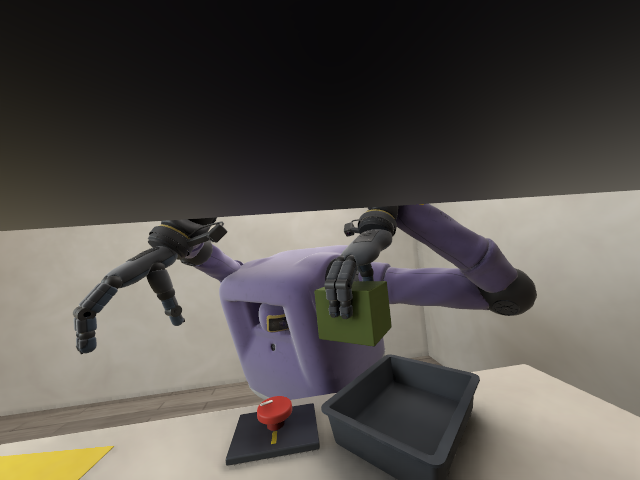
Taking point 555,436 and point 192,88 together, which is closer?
point 192,88

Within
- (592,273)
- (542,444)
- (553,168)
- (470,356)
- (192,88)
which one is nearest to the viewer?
(192,88)

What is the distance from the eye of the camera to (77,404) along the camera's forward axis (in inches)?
80.68

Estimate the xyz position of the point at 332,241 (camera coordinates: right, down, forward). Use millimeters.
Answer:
(123, 15, 2384)

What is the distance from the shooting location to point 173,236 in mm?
369

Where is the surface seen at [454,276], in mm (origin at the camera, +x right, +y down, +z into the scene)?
(270, 73, 487)

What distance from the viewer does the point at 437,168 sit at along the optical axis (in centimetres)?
6.7

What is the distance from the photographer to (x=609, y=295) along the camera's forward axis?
3.244 feet

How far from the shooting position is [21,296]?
6.745 feet

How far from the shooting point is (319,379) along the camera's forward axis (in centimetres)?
60.3

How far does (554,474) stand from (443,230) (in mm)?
357

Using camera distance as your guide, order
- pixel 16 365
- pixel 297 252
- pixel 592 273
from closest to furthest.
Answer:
1. pixel 297 252
2. pixel 592 273
3. pixel 16 365

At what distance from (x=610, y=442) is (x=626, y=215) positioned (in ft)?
3.269

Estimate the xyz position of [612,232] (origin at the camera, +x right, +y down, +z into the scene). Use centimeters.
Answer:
(116.2, -3.0, 96.4)

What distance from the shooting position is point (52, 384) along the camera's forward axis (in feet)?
6.688

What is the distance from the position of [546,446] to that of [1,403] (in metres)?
3.523

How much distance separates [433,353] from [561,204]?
1.733 metres

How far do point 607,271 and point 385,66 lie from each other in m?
1.517

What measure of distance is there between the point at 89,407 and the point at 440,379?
2.839m

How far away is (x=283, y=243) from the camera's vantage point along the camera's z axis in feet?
7.642

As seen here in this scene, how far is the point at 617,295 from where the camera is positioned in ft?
3.163

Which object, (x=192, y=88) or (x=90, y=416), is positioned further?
(x=90, y=416)

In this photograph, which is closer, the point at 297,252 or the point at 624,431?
the point at 624,431
